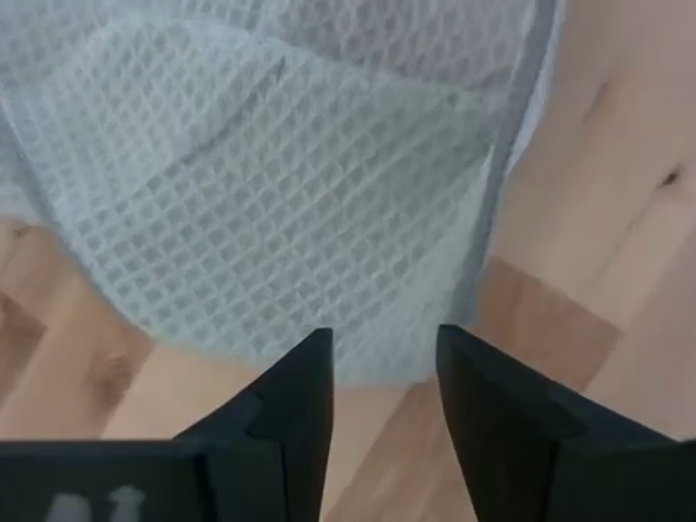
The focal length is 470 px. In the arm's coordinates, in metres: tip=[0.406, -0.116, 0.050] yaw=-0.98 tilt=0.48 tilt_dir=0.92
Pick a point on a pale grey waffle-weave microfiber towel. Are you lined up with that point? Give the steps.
Pale grey waffle-weave microfiber towel: pixel (255, 150)
Going straight down, the gripper lands at: (394, 337)
Offset right in the image ≈ -0.048 m
Offset up in the image ≈ 0.066 m
Image right, in the arm's axes = (cos(yaw), sin(yaw)) = (cos(-0.98), sin(-0.98)) = (0.557, -0.830)
Image up, in the arm's axes = (-sin(yaw), cos(yaw)) = (0.830, 0.557)
Move = offset right × image right + offset up × image up = -0.048 × (0.557, -0.830) + 0.066 × (0.830, 0.557) = (0.028, 0.077) m
Goal = tip + move = (0.406, -0.116) + (0.028, 0.077) = (0.434, -0.039) m
Distance to move = √(0.028² + 0.077²) = 0.082 m
Lined up (within 0.02 m)? 0.082 ≥ 0.02, so no
